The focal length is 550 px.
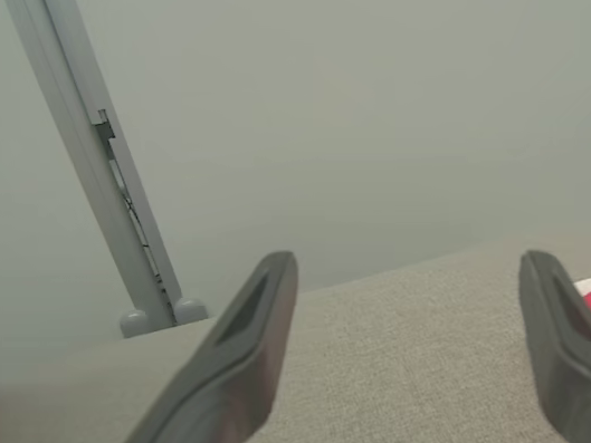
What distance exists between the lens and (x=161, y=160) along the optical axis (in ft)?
2.328

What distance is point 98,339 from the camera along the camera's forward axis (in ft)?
2.611

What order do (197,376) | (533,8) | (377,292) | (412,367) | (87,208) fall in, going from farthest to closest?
(87,208), (533,8), (377,292), (412,367), (197,376)

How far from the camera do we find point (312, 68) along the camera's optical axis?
0.674m

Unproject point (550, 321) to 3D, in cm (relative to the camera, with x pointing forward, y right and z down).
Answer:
(8.1, 3.9, 1.6)

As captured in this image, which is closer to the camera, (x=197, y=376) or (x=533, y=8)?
(x=197, y=376)

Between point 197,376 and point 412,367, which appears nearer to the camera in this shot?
point 197,376

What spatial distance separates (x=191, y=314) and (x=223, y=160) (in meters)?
0.218

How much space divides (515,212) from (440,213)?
11.4 cm

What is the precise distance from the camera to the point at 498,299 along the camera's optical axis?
14.35 inches

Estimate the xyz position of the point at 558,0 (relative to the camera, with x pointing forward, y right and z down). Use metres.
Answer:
(0.652, 0.331, -0.283)

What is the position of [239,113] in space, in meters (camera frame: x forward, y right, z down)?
(0.692, -0.065, -0.132)

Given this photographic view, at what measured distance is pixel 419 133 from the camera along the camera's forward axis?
0.708m

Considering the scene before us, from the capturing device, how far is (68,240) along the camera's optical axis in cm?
74.4

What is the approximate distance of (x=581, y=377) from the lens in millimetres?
71

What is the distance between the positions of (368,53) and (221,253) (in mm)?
323

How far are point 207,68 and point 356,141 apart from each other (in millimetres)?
199

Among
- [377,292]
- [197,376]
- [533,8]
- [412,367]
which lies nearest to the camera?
[197,376]

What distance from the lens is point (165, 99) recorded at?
0.684 metres

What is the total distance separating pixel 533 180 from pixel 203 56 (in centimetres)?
46.5

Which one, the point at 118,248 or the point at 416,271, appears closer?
the point at 416,271

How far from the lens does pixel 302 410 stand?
0.306 metres

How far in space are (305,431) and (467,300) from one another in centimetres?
15.0
